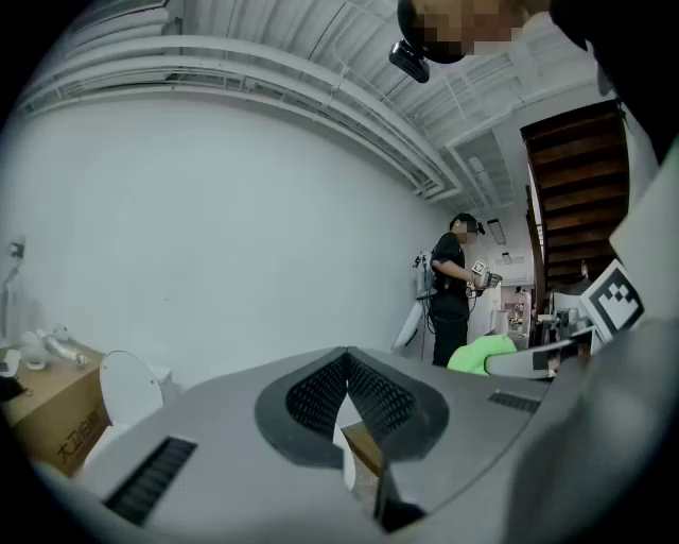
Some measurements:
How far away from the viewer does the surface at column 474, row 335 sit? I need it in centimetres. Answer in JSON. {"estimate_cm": 254.8}
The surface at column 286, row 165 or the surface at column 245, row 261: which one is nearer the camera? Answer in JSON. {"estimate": "surface at column 245, row 261"}
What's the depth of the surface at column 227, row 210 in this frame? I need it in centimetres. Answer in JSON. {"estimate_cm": 79.6}
